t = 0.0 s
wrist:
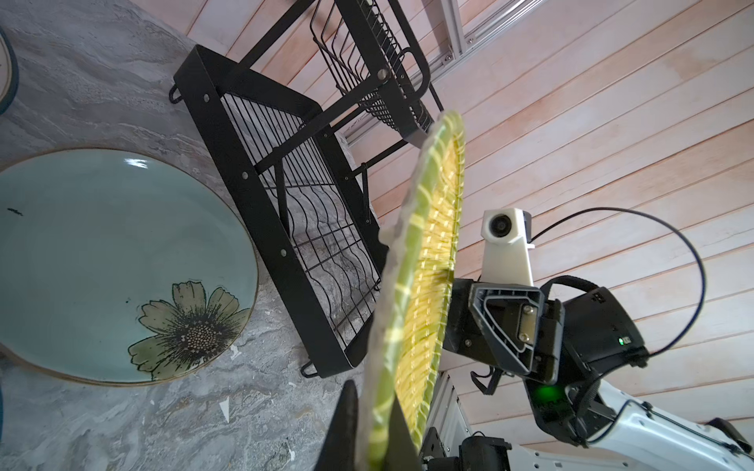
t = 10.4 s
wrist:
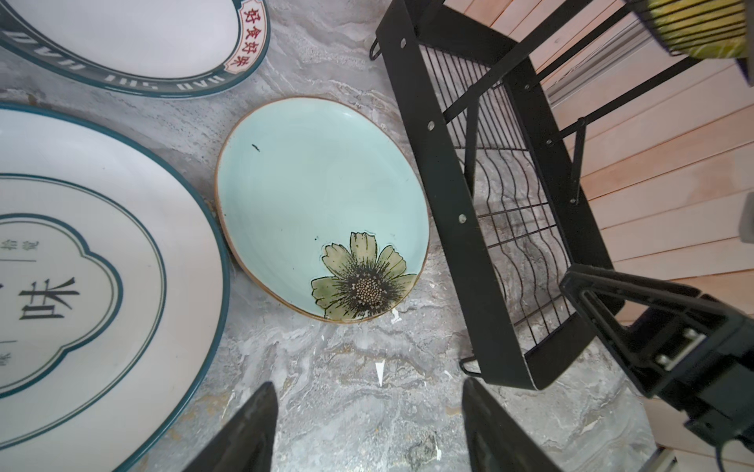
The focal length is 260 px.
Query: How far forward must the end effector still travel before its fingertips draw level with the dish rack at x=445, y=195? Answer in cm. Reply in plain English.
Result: The dish rack at x=445, y=195: 20.0cm.
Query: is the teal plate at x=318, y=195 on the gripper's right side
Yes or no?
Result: No.
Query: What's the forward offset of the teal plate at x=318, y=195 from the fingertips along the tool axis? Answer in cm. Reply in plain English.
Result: The teal plate at x=318, y=195: 17.9cm.
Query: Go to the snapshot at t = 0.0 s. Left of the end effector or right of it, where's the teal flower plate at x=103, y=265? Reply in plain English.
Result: Confirmed: left.
